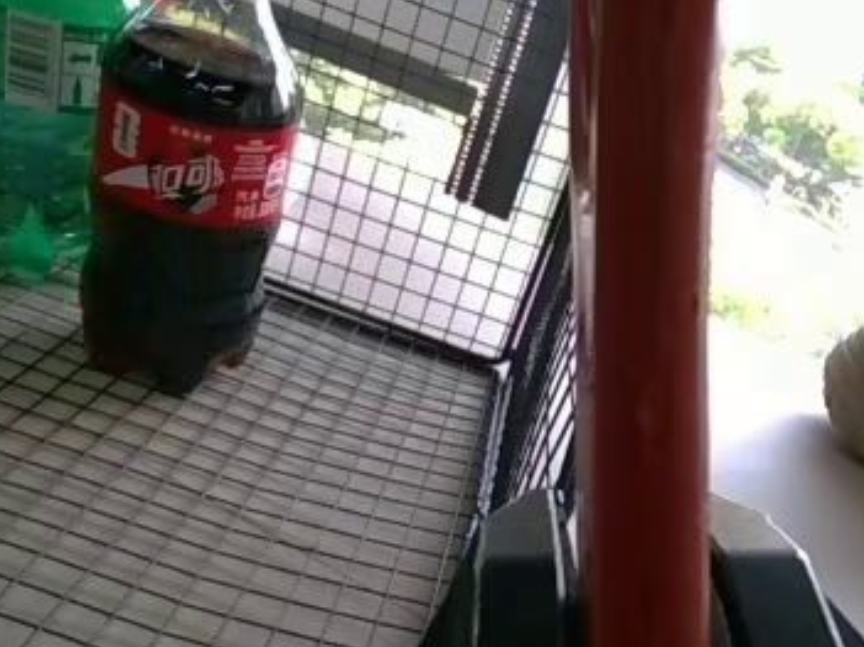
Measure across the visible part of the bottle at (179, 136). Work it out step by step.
Physical span ≈ 5.3 cm
Edge pixels: (97, 128), (293, 149)
Span in pixels = √((293 − 97)² + (149 − 128)²) = 197 px
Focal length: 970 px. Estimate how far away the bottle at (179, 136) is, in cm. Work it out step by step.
Distance from the camera = focal length × physical span / span in pixels = 970 × 5.3 / 197 = 26.1 cm
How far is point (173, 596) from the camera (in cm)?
23.8
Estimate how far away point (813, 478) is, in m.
0.438
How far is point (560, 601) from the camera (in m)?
0.071
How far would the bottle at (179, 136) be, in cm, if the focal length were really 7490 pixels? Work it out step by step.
Distance from the camera = focal length × physical span / span in pixels = 7490 × 5.3 / 197 = 201.5 cm
